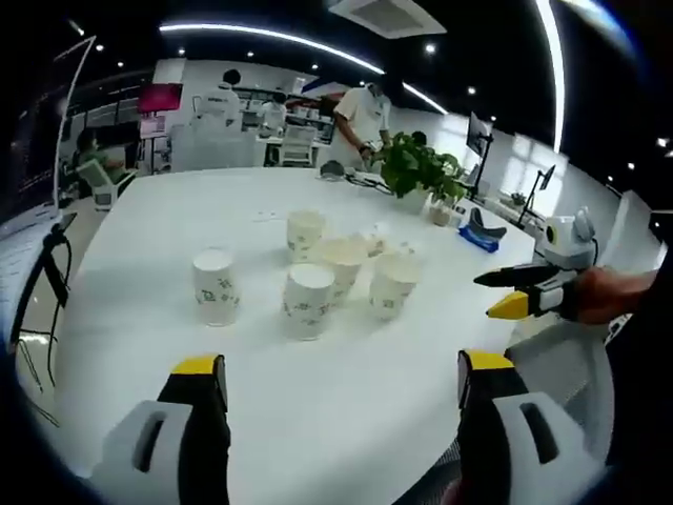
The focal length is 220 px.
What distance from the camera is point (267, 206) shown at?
0.613 meters

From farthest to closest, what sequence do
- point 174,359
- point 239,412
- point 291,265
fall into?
point 291,265
point 174,359
point 239,412

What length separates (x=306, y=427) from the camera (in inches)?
6.84

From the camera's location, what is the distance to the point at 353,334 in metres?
0.299

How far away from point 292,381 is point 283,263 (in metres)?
0.230

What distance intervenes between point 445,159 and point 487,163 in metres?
5.153

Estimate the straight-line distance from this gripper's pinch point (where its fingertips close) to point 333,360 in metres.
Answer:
0.156

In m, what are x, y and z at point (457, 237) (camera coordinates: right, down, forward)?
(0.439, -0.061, 0.766)

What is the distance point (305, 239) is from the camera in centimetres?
37.7

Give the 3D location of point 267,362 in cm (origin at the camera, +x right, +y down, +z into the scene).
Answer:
(-8.9, 12.9, 23.1)

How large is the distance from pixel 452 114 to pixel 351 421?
654.3cm

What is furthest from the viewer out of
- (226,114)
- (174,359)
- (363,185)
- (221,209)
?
(226,114)

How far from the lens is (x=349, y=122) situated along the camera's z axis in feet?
4.693

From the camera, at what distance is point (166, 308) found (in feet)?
0.792

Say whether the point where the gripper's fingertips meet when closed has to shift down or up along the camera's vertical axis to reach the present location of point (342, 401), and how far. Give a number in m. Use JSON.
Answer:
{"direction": "down", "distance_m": 0.115}

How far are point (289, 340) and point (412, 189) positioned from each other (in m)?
0.757

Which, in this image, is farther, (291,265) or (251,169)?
(251,169)

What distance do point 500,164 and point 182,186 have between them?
5.977 metres

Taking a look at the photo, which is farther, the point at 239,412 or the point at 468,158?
the point at 468,158

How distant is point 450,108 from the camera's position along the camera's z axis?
4199mm

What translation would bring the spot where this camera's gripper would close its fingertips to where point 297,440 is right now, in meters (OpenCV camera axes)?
(-0.043, 0.135, 0.035)

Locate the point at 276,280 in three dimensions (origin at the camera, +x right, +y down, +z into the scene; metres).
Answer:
(-0.111, 0.045, 0.359)

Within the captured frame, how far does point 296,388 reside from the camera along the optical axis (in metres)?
0.211

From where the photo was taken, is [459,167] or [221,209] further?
[459,167]

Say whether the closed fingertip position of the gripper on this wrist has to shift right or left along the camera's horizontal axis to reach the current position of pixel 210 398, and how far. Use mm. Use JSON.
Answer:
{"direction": "left", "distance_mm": 49}

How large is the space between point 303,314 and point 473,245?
2.412 ft

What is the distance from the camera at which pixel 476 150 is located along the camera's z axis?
1840 mm
